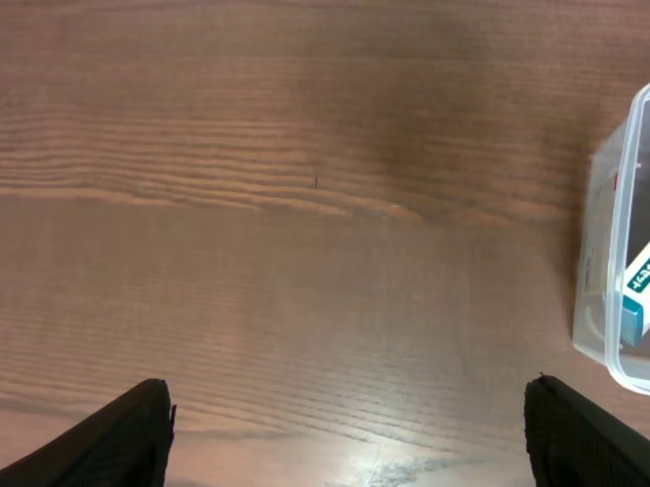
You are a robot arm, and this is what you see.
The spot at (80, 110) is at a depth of 440 millimetres.
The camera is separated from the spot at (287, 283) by 375 millimetres.
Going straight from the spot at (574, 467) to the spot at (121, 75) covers 477 millimetres.
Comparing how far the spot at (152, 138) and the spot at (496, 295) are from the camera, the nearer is the spot at (496, 295).
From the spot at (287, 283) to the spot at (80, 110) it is 267 millimetres.
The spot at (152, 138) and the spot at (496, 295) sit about 335 millimetres from each other.
